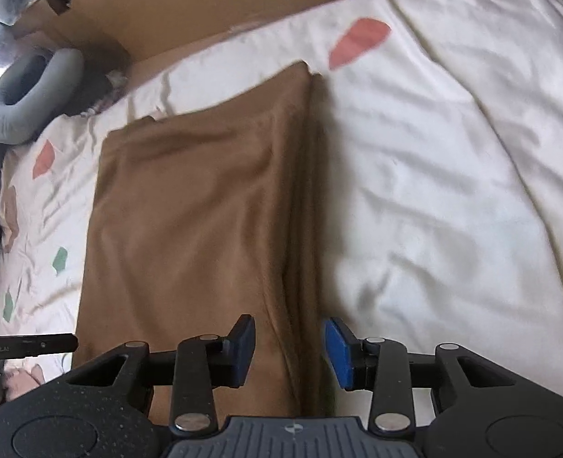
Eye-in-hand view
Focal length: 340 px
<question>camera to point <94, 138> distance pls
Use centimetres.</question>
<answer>Around 49.2 cm.</answer>
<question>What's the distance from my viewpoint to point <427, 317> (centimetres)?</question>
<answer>The depth is 16.3 cm.</answer>
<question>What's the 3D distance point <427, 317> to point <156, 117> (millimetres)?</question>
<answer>approx 384 mm</answer>
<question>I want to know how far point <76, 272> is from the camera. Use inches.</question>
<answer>The camera is 14.2 in from point <76, 272>.</answer>
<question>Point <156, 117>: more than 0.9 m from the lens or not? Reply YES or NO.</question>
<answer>NO.</answer>
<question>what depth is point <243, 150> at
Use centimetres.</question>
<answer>It's roughly 26.0 cm from the lens.</answer>
